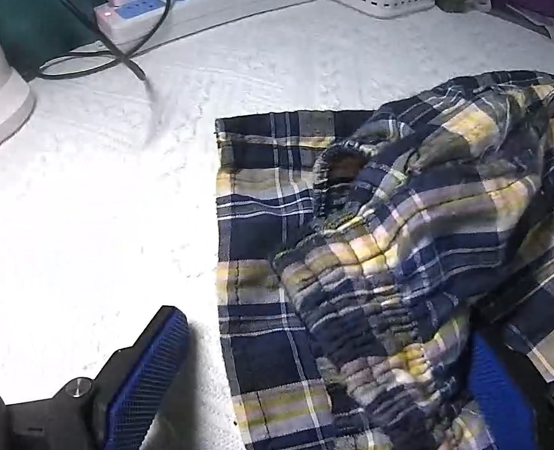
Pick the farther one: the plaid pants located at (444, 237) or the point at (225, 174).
Of the plaid pants located at (444, 237) and the point at (225, 174), the one sitting further away is the point at (225, 174).
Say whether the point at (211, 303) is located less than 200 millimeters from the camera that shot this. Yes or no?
Yes.
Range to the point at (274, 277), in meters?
The camera is separated from the point at (274, 277) by 0.117 meters.
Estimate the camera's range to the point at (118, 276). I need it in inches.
Looking through the camera, the point at (118, 276) is about 5.1 inches away.
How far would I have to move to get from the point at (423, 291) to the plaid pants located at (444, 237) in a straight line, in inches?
The 3D distance between the point at (423, 291) and the plaid pants located at (444, 237) comes to 0.6 inches.
